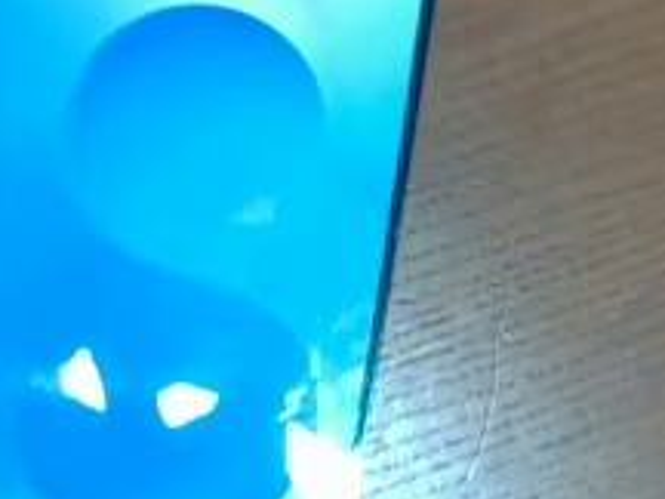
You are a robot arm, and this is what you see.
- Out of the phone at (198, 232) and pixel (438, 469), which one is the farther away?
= pixel (438, 469)
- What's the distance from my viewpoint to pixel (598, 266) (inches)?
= 8.1
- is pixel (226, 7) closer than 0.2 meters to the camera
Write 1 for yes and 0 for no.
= 1
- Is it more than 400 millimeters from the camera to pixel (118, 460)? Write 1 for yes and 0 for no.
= 0
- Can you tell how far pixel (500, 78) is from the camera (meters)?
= 0.188
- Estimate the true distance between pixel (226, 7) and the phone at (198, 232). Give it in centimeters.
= 3.8
